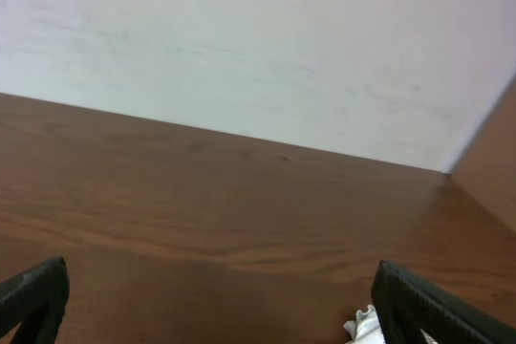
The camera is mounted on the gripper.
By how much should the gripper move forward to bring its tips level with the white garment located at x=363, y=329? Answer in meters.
Around 0.100 m.
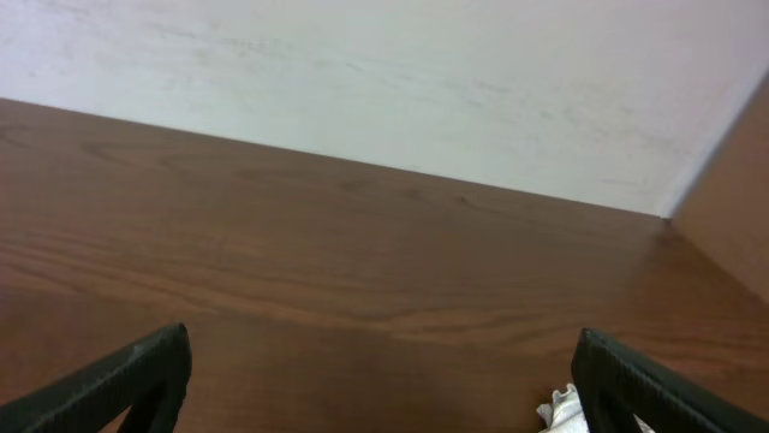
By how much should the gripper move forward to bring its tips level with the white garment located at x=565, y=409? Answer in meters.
Around 0.102 m.
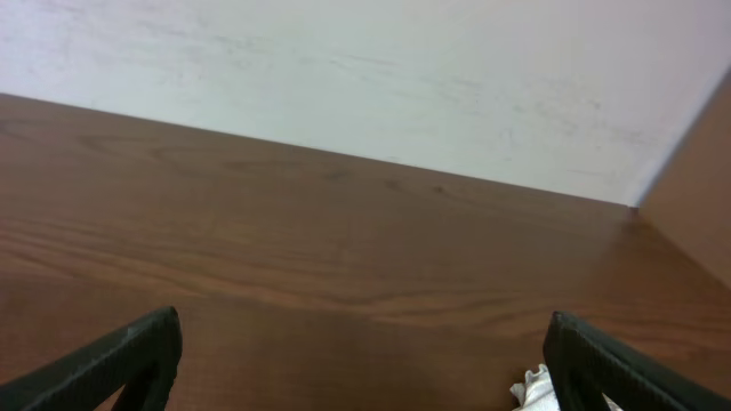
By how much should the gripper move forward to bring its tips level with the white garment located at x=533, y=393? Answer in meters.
Around 0.100 m.
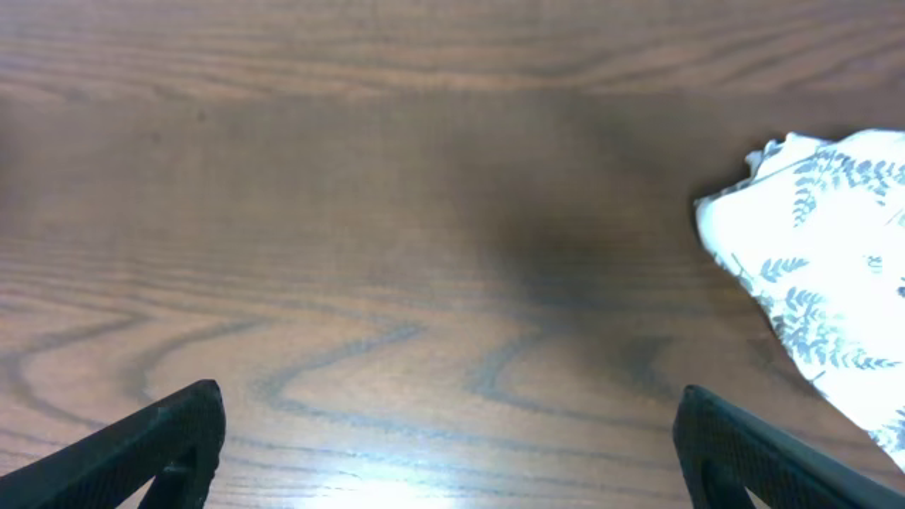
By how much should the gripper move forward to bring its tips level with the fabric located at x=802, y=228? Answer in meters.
Around 0.167 m.
